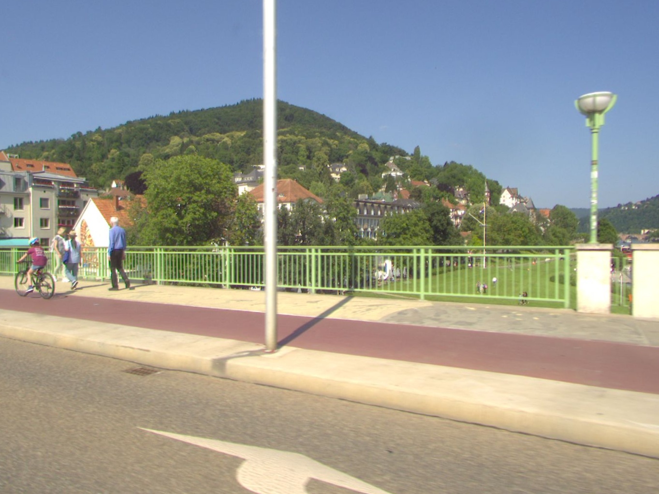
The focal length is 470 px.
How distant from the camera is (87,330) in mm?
6842

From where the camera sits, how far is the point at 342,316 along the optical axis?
812cm

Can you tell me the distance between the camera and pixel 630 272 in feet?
26.9

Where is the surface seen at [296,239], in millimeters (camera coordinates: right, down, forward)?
(-4478, -1024, 62575)

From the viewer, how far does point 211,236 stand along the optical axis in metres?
46.5

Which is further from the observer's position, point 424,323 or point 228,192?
point 228,192

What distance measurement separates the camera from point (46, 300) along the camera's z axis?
9846mm

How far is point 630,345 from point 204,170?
39.1 meters

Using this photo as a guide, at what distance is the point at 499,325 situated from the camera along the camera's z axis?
741 cm

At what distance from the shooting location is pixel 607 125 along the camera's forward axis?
26.9 feet

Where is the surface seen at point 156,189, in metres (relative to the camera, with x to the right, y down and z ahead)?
(-14.46, -4.61, 38.17)

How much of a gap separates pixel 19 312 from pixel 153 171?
3989cm

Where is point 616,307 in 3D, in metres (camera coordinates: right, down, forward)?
(4.54, 0.93, 8.14)

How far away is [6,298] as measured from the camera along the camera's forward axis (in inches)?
399

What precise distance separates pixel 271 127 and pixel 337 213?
64954 millimetres

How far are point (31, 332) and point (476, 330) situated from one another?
671 cm

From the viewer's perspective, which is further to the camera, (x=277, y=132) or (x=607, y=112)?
(x=607, y=112)

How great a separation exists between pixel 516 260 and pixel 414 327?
294 cm

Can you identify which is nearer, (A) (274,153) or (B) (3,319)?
(A) (274,153)

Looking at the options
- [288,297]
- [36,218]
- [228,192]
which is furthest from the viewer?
[36,218]

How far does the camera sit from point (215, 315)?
8.13 meters

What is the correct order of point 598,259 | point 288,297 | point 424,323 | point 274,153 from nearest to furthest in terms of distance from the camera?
point 274,153
point 424,323
point 598,259
point 288,297

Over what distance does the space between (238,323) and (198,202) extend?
3408cm
